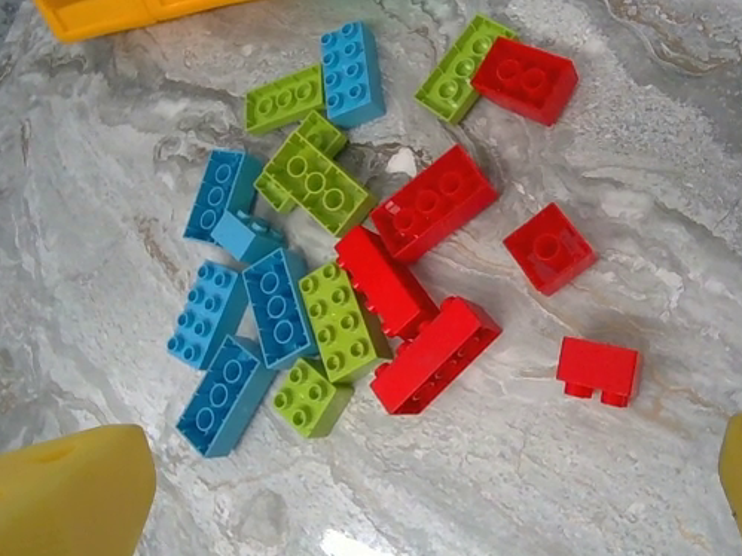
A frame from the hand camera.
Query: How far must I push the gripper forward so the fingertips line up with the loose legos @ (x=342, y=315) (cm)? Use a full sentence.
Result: The along-axis distance from the fingertips to the loose legos @ (x=342, y=315) works out to 19.5 cm.
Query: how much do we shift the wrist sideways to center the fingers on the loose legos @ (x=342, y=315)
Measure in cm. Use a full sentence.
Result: To line the gripper up with the loose legos @ (x=342, y=315), it needs to move 4.8 cm to the left.
